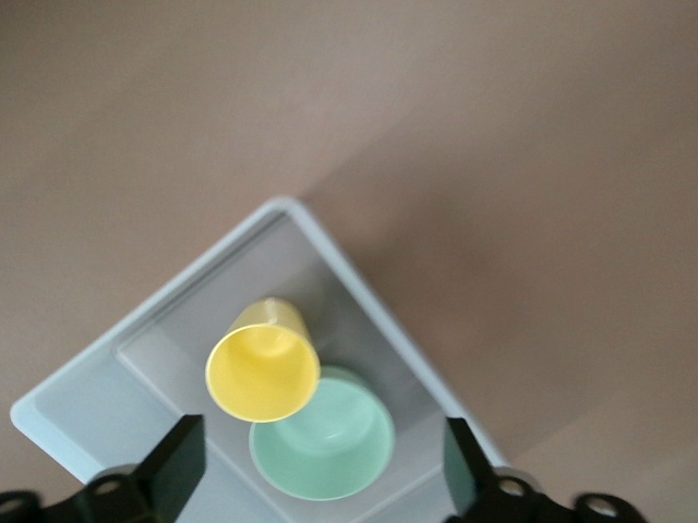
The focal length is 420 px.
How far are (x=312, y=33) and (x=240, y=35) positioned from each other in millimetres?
53

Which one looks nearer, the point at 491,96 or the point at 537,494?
the point at 537,494

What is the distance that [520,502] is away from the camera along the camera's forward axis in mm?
99

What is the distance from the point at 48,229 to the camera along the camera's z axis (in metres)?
0.344

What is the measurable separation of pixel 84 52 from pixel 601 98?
0.394 metres

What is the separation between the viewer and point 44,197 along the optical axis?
33.7 centimetres

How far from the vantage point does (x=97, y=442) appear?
1.039 feet

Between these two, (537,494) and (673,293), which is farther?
(673,293)

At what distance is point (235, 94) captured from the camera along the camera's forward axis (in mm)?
321

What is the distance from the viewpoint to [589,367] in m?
0.392

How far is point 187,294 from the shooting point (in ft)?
1.181

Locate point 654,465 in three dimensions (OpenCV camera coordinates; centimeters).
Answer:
(30.4, 20.1, 42.2)

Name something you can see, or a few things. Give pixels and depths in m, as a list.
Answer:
- cup [261,374]: 0.334 m
- bowl [327,452]: 0.394 m

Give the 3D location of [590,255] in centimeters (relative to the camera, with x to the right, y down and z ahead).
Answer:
(20.6, -0.9, 36.4)

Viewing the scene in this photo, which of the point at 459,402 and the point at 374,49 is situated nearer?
the point at 374,49

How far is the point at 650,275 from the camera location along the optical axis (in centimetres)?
37.0

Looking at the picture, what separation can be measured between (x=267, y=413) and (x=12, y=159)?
280 millimetres

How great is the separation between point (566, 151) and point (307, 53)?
219 millimetres
